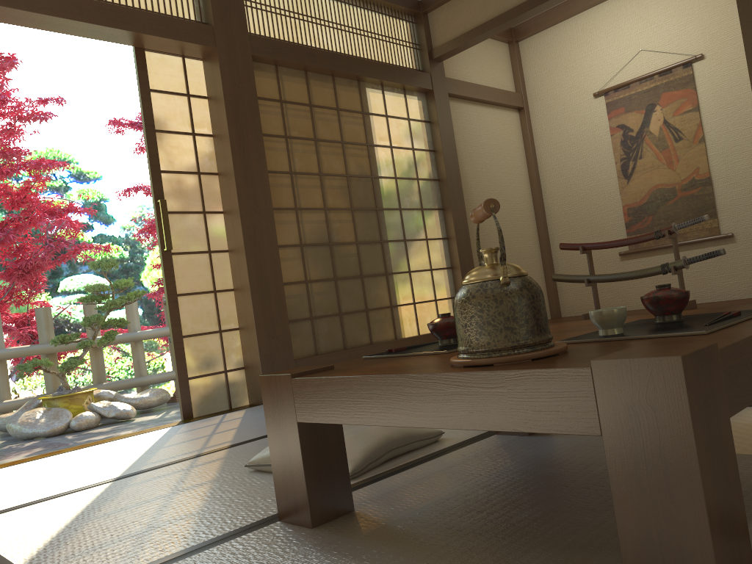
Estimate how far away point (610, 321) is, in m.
1.314
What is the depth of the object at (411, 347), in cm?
182.4
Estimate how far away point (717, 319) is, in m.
1.298
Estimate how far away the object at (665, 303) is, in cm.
142.1
